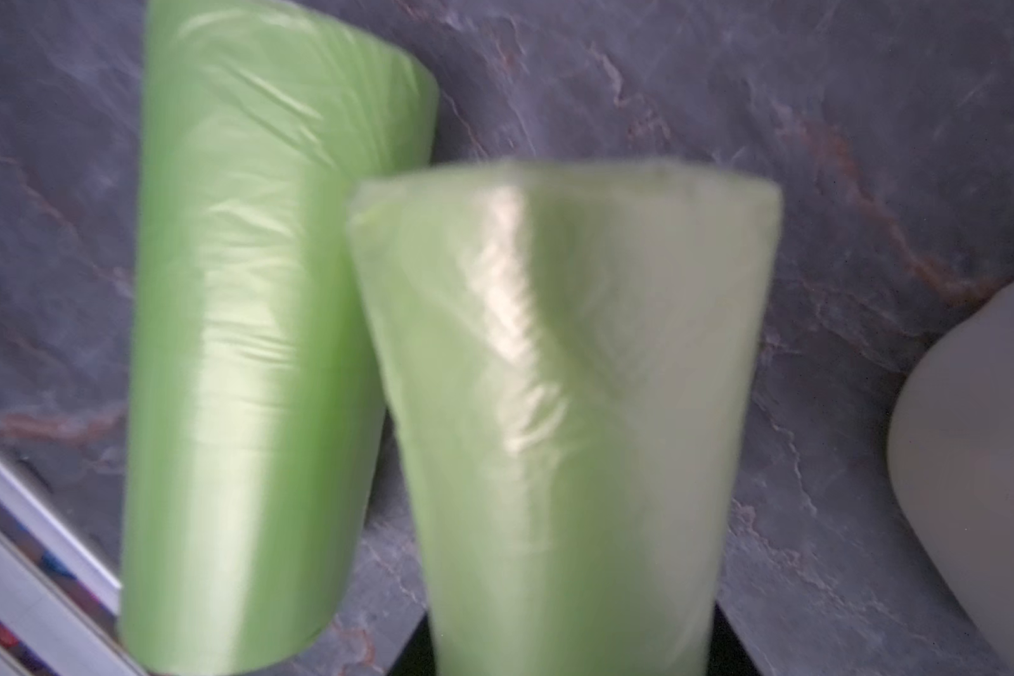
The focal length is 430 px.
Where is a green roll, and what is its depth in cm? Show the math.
Location: (287, 106)
Opposite edges: (263, 665), (294, 5)
Size in pixels = sqrt((294 - 263)^2 + (665 - 5)^2) = 661 px
Physical size ≈ 12.5 cm
Depth = focal length * physical size / size in pixels = 430 * 12.5 / 661 = 8.1 cm
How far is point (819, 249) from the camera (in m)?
0.123
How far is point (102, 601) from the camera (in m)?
0.137
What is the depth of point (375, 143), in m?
0.082
